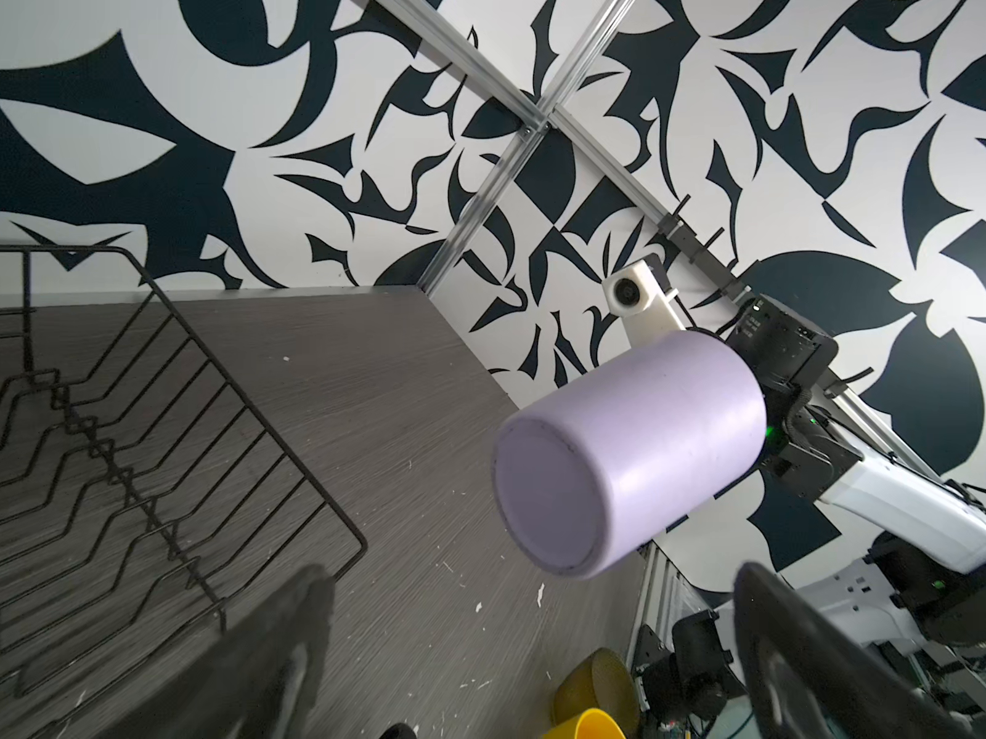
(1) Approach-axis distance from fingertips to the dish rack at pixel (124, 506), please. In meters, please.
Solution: 0.187 m
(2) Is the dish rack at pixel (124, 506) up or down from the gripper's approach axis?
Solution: Down
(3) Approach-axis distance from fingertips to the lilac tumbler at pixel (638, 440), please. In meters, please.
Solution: 0.060 m
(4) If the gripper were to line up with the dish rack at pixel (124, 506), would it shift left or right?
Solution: Left
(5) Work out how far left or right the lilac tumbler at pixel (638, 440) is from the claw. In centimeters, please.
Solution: Right by 4.2 cm
